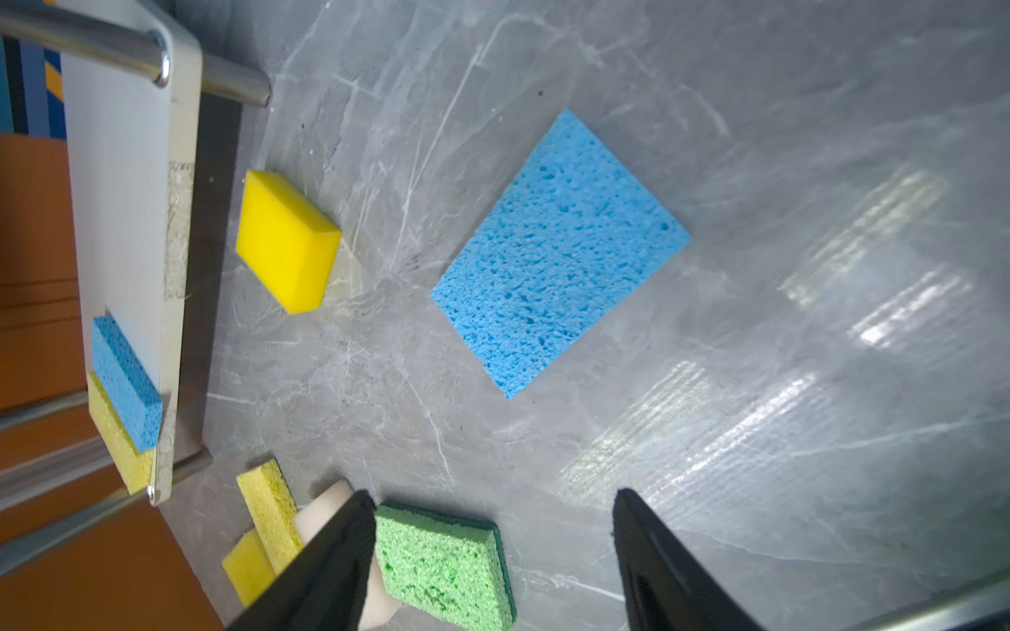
(1) Measuring distance in pixels from the image's bottom edge, which of the green sponge seen at [440, 555] or the blue sponge seen at [576, 233] is closer?
[A] the green sponge
[B] the blue sponge
Solution: A
(2) From this camera angle, which side of the blue sponge seen at [576, 233] should you search to find the yellow sponge seen at [289, 240]: left or right?
[A] left
[B] right
Solution: A
(3) Someone behind the camera is looking at the blue sponge seen at [576, 233]. Which way should they turn their head to see the yellow sponge seen at [289, 240], left or right?
[A] left
[B] right
Solution: A
(4) Someone ordered these by distance from the lens, farthest first: the blue sponge seen at [576, 233], then the yellow sponge seen at [289, 240]. Is that correct or wrong?
[A] correct
[B] wrong
Solution: B
